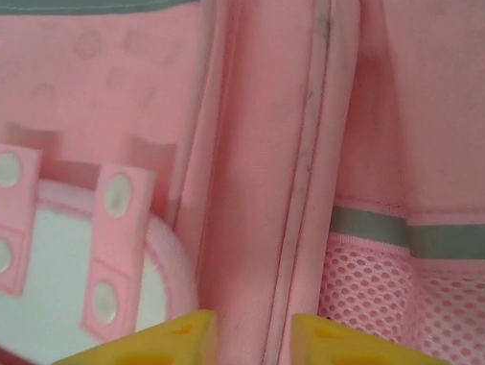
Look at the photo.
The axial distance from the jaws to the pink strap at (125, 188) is 3.3 cm.
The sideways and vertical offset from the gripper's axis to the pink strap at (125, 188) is 3.9 cm to the left and 2.2 cm up.
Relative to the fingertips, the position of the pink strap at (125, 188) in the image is higher.
